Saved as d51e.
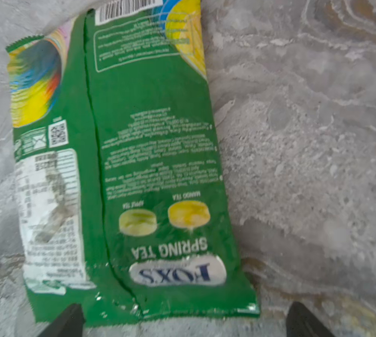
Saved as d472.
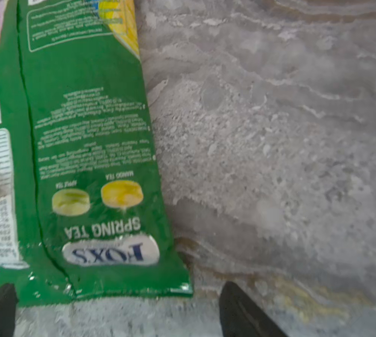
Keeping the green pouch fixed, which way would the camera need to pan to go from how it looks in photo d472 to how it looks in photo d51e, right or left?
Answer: left
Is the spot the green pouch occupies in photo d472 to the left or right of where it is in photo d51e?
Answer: left
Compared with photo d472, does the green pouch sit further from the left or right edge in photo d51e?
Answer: left
